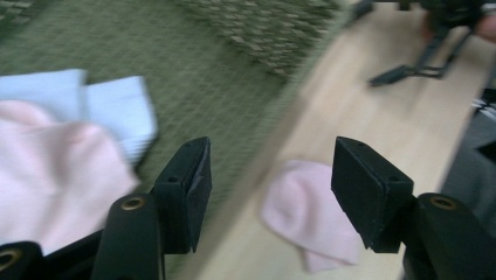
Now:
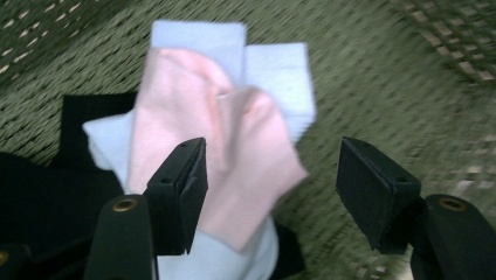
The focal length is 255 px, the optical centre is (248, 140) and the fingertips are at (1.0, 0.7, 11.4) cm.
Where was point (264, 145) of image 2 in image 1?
[98, 166]
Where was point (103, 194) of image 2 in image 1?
out of view
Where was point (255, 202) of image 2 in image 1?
[91, 214]
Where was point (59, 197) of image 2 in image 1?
out of view
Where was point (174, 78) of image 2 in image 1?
out of view
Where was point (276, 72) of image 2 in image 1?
[116, 104]
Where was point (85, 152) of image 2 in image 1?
out of view
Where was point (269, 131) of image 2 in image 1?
[102, 153]
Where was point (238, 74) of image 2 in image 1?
[74, 112]
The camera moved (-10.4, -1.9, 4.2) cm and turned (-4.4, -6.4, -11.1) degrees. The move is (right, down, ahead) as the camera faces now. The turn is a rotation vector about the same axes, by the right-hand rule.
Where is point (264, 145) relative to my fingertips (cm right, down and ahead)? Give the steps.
In image 1: (98, 166)
Lens distortion: small
With the camera's turn undone = (98, 166) rotated by (4.4, 6.4, 11.1) degrees = (134, 121)
Disparity in x = 134 − 264 = -130 px
Pixels from centre = 134 − 248 = -114 px
Depth = (focal length × move right − pixels from centre × move ahead) / disparity = (255 × (-10.4) − (-114) × 4.2) / (-130) = (-2652 − (-478.8)) / (-130) = -2173.2 / (-130) = 16.7 cm
Right of the camera = (x − centre x) × depth / focal length = (264 − 248) × 16.7 / 255 = 1.0 cm
Down from the camera = (y − centre y) × depth / focal length = (145 − 140) × 16.7 / 255 = 0.3 cm
Offset = (right, down, depth) − fingertips = (1.0, 0.3, 16.7) − (1.0, 0.7, 11.4) = (0.0, -0.4, 5.3) cm
Would closing now pinch that exact spot? no
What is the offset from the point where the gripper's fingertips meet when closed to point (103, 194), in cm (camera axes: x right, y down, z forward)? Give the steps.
In image 1: out of view, so can't triangulate
Depth by eye ≈ 15.5 cm
Right of the camera = (x − centre x) × depth / focal length = (103 − 248) × 15.5 / 255 = -8.8 cm
Down from the camera = (y − centre y) × depth / focal length = (194 − 140) × 15.5 / 255 = 3.3 cm
Offset = (right, down, depth) − fingertips = (-8.8, 3.3, 15.5) − (1.0, 0.7, 11.4) = (-9.8, 2.6, 4.1) cm
Would closing now pinch that exact spot? no
